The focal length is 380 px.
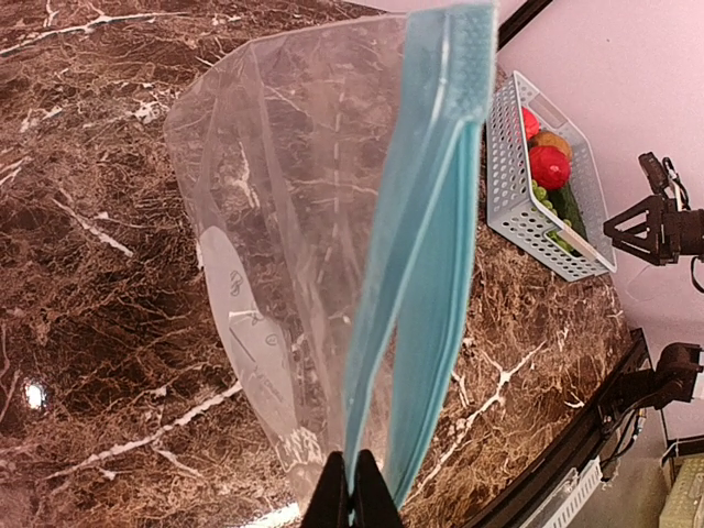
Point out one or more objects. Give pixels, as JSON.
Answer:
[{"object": "clear zip-top bag", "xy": [287, 220]}]

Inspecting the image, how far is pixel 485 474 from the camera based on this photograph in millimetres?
320

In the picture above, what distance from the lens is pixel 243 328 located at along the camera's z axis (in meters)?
0.269

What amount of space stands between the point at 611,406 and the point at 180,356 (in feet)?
1.888

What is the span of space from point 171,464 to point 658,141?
86.2cm

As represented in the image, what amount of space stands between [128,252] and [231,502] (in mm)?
195

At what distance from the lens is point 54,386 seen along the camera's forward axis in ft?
0.635

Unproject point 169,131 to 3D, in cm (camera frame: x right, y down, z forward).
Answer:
(-15.3, -11.8, 29.6)

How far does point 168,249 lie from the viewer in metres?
0.265

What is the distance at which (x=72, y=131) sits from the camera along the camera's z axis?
25.3 centimetres

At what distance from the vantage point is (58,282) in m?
0.217

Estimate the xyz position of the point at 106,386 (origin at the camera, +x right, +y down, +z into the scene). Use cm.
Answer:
(-16.0, 8.2, 21.2)

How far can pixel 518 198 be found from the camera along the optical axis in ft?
1.328

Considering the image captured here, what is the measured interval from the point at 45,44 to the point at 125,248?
26.4 cm

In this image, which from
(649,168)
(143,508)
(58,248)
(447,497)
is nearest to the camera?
(143,508)

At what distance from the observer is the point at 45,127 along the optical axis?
0.242 m

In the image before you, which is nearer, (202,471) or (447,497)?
(202,471)
